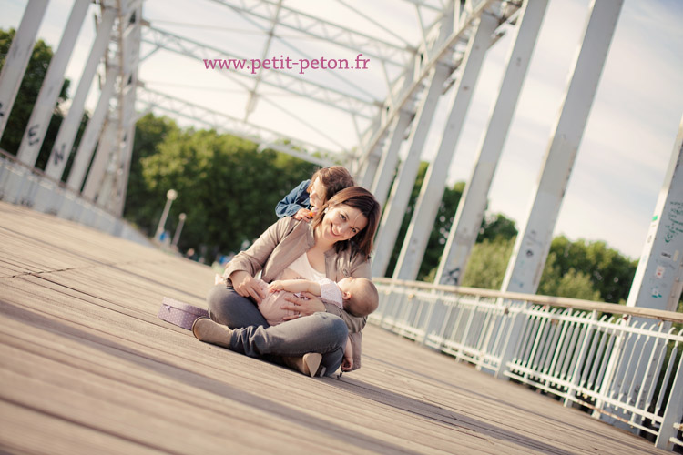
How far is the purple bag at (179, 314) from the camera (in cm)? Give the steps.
Edge pixels: (162, 301), (207, 316)
Real size ~ 24.6 cm
Size in the image = sqrt((207 - 162)**2 + (316 - 301)**2) = 47 px
Focal length ~ 640 px
Distance from the camera = focal length * real size / size in the image = 640 * 24.6 / 47 = 335.0 cm
